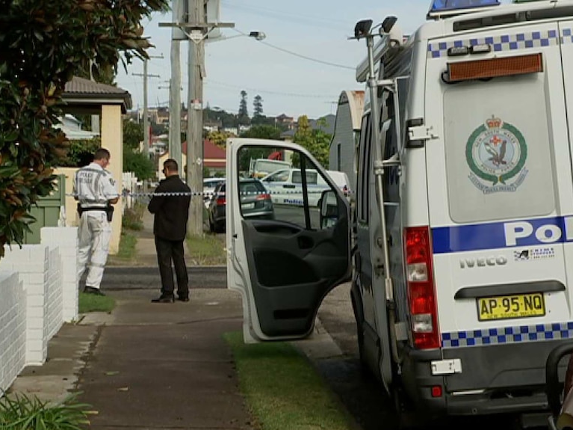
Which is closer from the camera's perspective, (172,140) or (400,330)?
(400,330)

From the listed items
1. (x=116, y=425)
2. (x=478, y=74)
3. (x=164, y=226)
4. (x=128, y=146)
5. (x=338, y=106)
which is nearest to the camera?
(x=478, y=74)

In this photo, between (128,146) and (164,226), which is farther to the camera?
(128,146)

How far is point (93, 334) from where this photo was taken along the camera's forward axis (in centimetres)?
1222

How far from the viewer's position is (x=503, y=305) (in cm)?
664

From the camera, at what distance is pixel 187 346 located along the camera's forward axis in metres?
11.6

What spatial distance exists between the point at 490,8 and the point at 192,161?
67.0 feet

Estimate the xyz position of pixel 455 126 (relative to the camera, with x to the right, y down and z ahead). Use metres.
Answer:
(0.98, -0.51, 6.62)

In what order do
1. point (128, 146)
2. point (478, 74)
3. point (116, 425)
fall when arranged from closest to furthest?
point (478, 74), point (116, 425), point (128, 146)

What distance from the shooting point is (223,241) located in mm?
27769

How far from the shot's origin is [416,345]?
6.66 metres

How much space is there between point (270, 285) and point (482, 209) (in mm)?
3699

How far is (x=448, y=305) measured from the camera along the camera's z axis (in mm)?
6603

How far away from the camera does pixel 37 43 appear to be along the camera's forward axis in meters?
6.34

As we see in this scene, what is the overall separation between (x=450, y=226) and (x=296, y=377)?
3.61 meters

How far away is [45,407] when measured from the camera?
7.70 metres

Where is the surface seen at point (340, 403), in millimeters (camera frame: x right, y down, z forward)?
(416, 1456, 8840)

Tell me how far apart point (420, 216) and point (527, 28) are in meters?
1.27

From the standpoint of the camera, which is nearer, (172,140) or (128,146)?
(172,140)

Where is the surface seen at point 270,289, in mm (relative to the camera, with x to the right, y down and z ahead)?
(-137, 648, 10018)

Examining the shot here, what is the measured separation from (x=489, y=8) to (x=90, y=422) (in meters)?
3.89

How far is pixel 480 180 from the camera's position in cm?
662

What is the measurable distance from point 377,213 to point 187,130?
1996 centimetres
